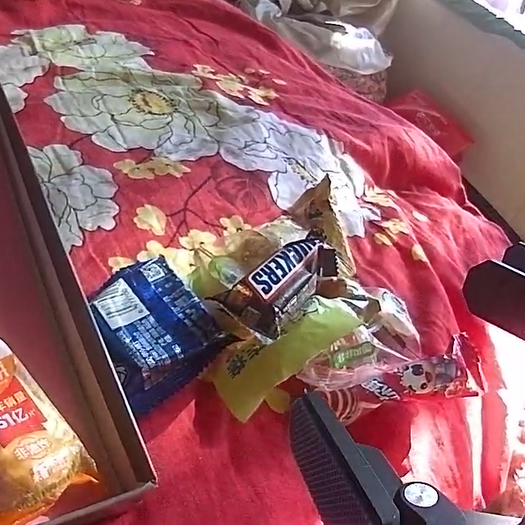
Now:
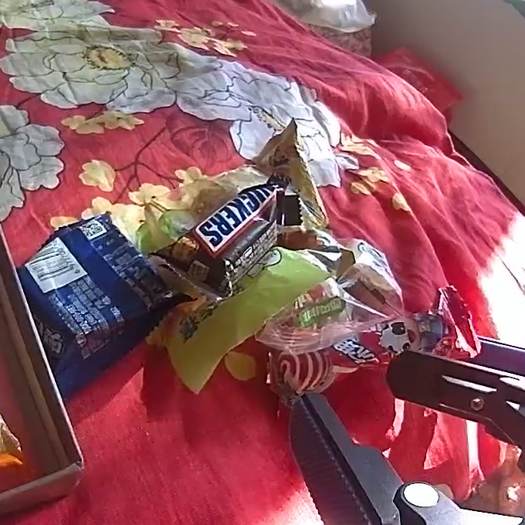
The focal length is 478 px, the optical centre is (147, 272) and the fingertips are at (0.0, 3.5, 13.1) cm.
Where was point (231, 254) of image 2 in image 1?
[279, 301]
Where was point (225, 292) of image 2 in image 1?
[273, 335]
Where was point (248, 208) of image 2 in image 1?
[293, 260]
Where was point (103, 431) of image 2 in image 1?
[161, 455]
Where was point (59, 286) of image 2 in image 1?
[125, 323]
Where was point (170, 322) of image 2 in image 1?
[219, 359]
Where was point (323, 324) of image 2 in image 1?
[355, 366]
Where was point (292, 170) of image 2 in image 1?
[326, 222]
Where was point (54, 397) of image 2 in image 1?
[128, 424]
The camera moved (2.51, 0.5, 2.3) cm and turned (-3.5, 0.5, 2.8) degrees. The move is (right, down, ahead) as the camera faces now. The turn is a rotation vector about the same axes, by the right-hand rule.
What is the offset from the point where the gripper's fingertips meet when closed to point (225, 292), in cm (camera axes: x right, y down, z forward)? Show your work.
In image 1: (273, 335)
Lens distortion: too large to triangulate
Depth by eye ≈ 18.6 cm
Right of the camera = (x - centre x) * depth / focal length = (225 - 147) * 18.6 / 478 = 3.0 cm
Down from the camera = (y - centre y) * depth / focal length = (292 - 272) * 18.6 / 478 = 0.8 cm
Offset = (right, down, depth) - fingertips = (3.0, 0.8, 18.6) - (0.0, 3.5, 13.1) = (3.0, -2.7, 5.5) cm
Would the fingertips close on that exact spot? no
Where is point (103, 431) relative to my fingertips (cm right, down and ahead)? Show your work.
In image 1: (161, 455)
Lens distortion: small
Corrected for the turn = (161, 455) rotated by (3.5, -0.5, -2.8) degrees = (165, 421)
Parallax in x = 165 - 103 = 62 px
Pixels from centre = 165 - 147 = 18 px
Depth = (focal length * move right - pixels from centre * move ahead) / parallax = (478 * 2.51 - 18 * 2.3) / 62 = (1199.78 - 41.4) / 62 = 1158.38 / 62 = 18.7 cm
Right of the camera ≈ -1.8 cm
Down from the camera ≈ 6.5 cm
Offset = (right, down, depth) - fingertips = (-1.8, 6.5, 18.7) - (0.0, 3.5, 13.1) = (-1.8, 3.0, 5.6) cm
Would the fingertips close on that exact spot? no
